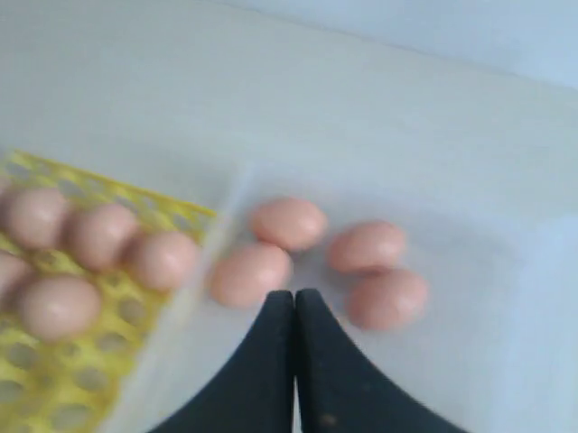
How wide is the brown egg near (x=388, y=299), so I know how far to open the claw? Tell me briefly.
A gripper closing on the brown egg near (x=388, y=299) needs an opening of about 1.4 inches.
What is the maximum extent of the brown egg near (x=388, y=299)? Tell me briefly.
Measured end to end, the brown egg near (x=388, y=299) is approximately 2.2 inches.
